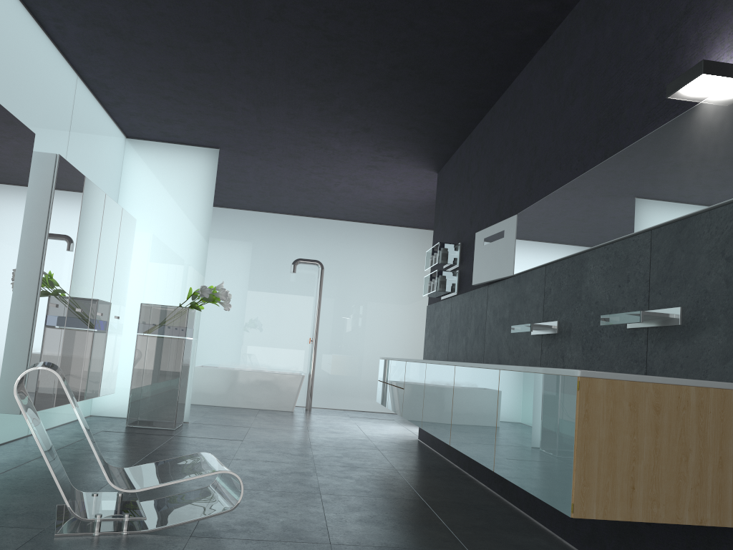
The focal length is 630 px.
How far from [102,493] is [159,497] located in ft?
1.51

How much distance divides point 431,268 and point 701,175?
500cm

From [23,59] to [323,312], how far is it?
7849 millimetres

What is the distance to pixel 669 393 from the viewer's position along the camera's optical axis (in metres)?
2.49

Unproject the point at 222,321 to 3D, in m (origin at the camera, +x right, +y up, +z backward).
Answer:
(-2.82, -0.63, -12.40)

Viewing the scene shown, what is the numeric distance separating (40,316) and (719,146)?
5.10 m

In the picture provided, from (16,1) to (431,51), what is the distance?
351 centimetres

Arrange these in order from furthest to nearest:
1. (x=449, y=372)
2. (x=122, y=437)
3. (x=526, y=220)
(x=122, y=437), (x=526, y=220), (x=449, y=372)

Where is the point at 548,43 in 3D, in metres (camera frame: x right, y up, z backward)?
(1.50, 2.02, -5.21)

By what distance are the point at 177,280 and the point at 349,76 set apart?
12.8 ft

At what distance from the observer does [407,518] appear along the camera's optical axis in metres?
4.33

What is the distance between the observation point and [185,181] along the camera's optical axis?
8.76 m

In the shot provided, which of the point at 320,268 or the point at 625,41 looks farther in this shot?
the point at 320,268

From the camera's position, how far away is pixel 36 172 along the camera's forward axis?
5.41 metres

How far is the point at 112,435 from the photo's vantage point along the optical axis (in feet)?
22.6

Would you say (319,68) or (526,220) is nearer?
(526,220)

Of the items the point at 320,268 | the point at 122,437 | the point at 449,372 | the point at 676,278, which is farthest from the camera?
the point at 320,268

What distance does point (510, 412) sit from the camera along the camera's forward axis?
314cm

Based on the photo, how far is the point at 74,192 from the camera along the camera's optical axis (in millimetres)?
5893

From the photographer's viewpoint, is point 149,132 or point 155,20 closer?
point 155,20

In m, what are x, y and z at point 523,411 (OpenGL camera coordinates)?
(0.74, -0.57, -2.97)

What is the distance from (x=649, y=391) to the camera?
2.48 metres

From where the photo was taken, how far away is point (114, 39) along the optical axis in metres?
5.87
